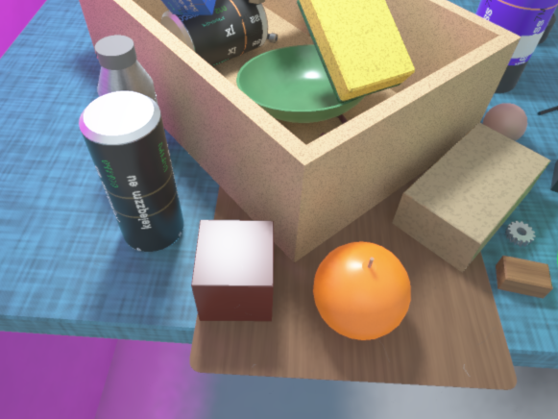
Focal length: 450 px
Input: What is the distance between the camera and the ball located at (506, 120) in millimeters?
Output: 459 mm.
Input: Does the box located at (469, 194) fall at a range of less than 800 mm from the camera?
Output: Yes.
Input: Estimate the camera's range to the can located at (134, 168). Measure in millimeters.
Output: 309 mm.
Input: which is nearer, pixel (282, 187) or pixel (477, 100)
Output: Pixel (282, 187).
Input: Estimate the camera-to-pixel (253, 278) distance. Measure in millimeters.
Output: 316 mm.
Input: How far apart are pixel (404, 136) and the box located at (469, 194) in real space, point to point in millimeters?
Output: 75 mm.
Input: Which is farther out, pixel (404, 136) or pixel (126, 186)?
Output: Pixel (404, 136).
